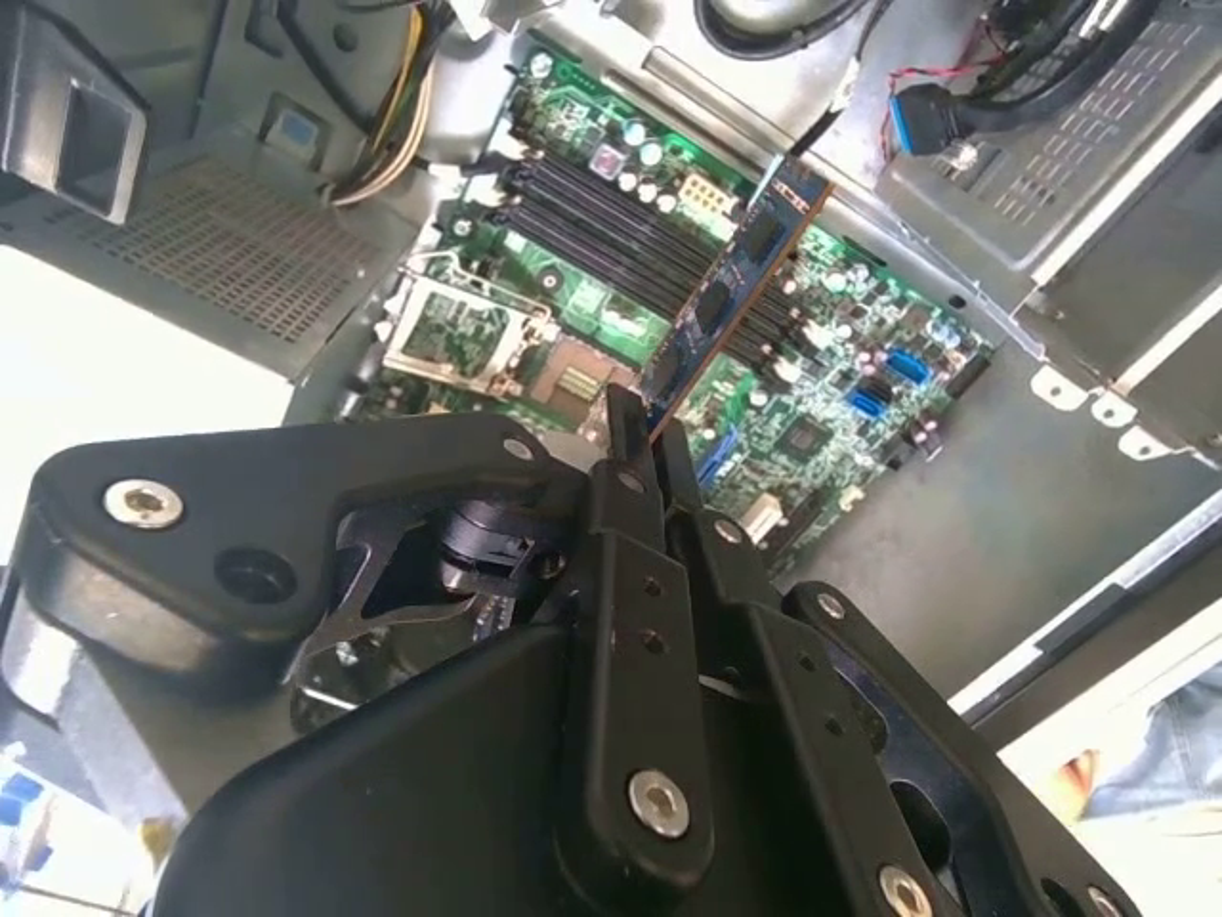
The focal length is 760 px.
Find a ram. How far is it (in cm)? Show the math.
Pixel: (736, 287)
Edge pixels: (650, 404), (806, 171)
Size in the image = √((806 - 650)² + (404 - 171)²) = 280 px
Actual size ≈ 5.1 cm
Depth = focal length × actual size / size in the image = 760 × 5.1 / 280 = 13.8 cm
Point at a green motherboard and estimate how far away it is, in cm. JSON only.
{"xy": [841, 409], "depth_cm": 36.6}
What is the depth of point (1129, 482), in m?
0.261
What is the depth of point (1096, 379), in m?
0.205
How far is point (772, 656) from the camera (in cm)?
8.7
